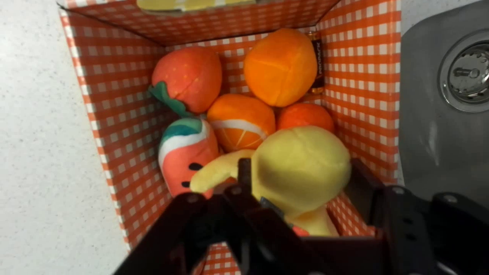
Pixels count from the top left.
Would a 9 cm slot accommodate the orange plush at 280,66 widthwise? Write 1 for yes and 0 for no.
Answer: 1
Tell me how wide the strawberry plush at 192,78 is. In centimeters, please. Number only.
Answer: 4.6
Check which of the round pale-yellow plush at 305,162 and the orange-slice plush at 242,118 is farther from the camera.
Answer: orange-slice plush
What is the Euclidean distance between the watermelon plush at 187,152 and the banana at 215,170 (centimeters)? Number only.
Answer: 2.3
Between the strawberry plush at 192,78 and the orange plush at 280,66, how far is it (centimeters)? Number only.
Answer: 6.2
